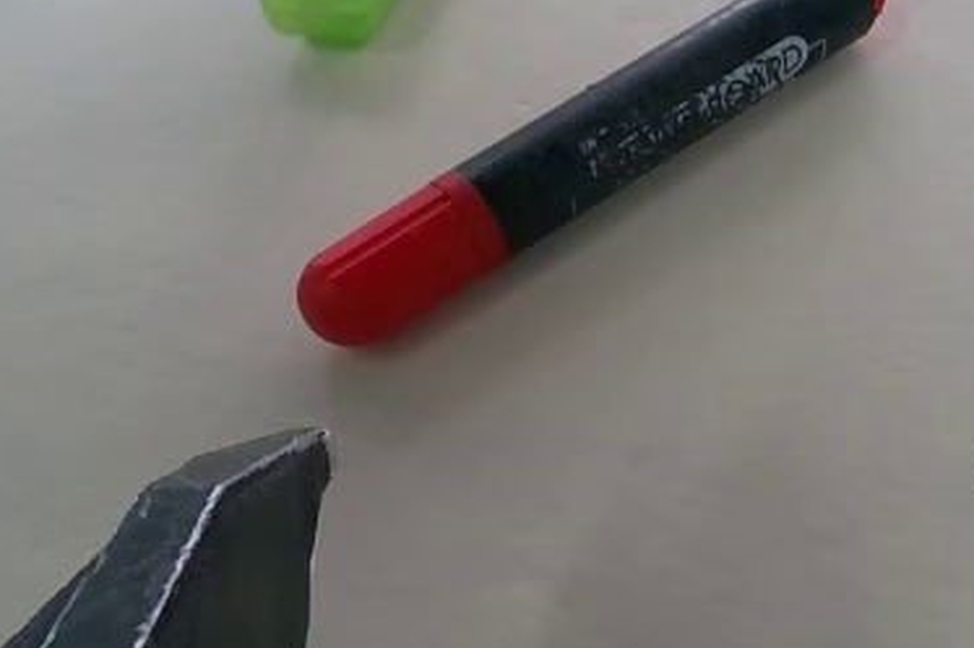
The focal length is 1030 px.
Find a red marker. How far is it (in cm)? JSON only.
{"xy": [628, 123], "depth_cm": 17.3}
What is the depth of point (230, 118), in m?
0.192
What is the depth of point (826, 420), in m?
0.148
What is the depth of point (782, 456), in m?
0.145
